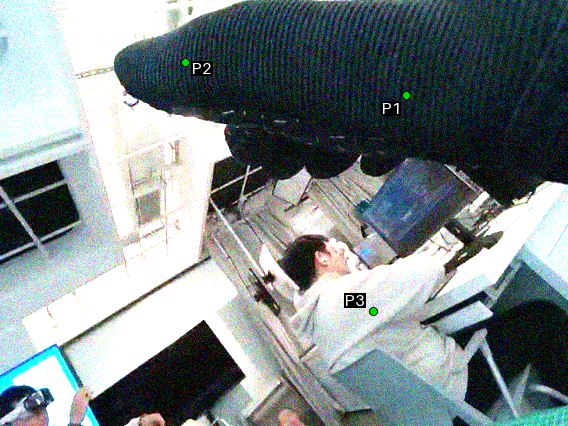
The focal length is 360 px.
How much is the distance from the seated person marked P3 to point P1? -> roughly 103.4 centimeters
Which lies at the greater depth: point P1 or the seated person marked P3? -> the seated person marked P3
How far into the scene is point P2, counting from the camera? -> roughly 8.1 centimeters
